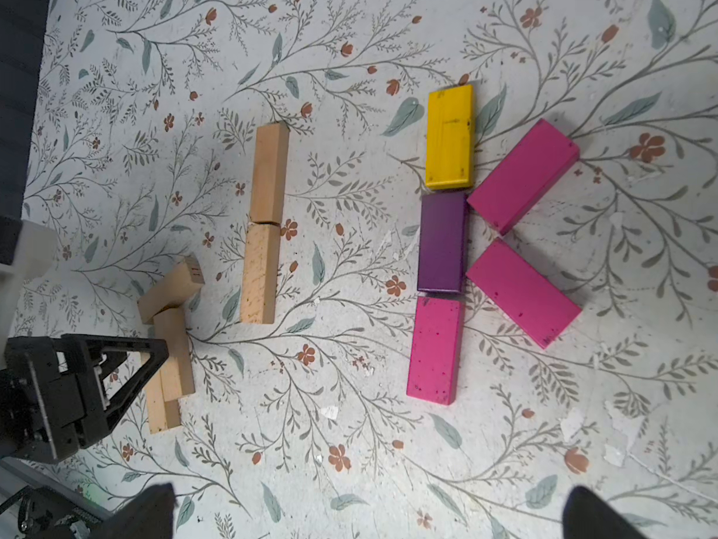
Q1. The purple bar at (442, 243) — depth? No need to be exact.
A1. 25 cm

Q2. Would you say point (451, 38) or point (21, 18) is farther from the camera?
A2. point (21, 18)

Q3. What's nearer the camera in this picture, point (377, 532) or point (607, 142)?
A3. point (607, 142)

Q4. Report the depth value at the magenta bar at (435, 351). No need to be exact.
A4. 24 cm

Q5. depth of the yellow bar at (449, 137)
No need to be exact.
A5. 25 cm

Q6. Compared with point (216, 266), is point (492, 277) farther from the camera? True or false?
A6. false

